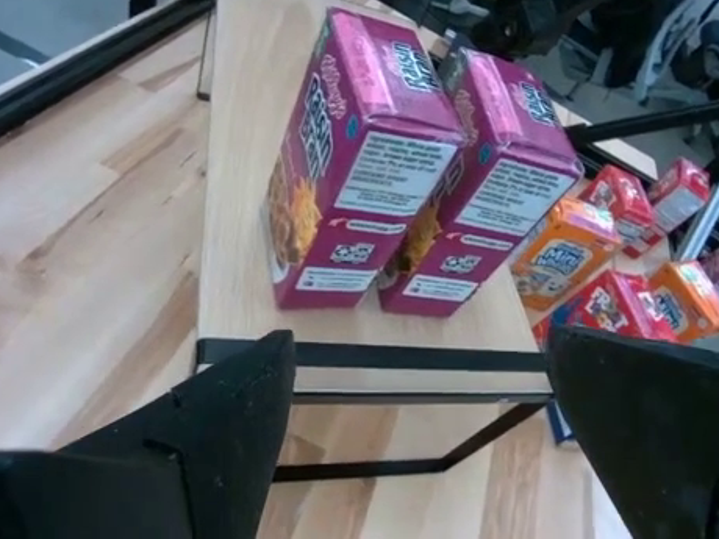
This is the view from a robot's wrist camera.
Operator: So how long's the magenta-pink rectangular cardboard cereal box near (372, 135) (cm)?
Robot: 13.4 cm end to end.
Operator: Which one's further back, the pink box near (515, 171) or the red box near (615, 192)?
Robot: The red box sits farther back.
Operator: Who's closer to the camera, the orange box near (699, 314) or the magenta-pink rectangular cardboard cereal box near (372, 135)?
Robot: Pretty sure it's the magenta-pink rectangular cardboard cereal box.
